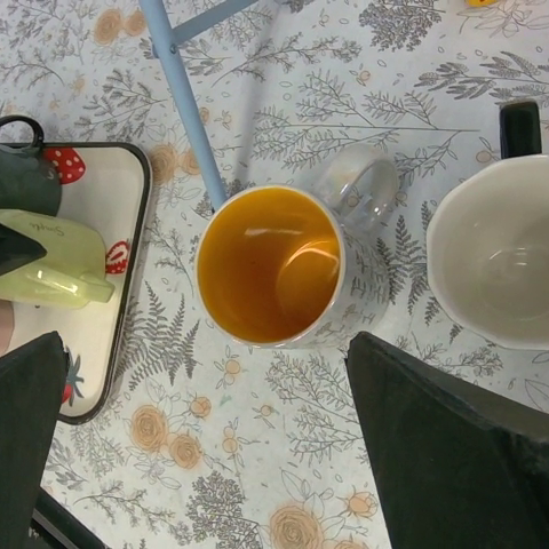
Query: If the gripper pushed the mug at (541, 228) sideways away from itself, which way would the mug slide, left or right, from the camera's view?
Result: right
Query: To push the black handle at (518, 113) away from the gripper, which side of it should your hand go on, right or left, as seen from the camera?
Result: left
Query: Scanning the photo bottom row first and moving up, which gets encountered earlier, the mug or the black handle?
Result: the mug
